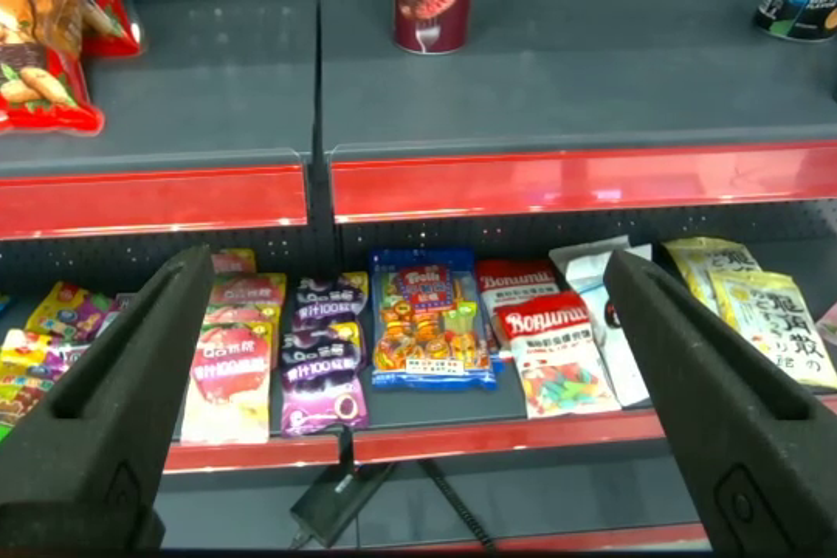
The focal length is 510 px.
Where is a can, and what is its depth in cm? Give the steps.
Position in the image: (425, 31)
Endpoints: (394, 27), (467, 27)
Apparent size = 467 - 394 = 73 px
True size ≈ 5.9 cm
Distance from the camera = focal length * true size / apparent size = 510 * 5.9 / 73 = 41.2 cm
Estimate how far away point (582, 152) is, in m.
0.317
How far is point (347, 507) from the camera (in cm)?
87.5
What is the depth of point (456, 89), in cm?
37.0
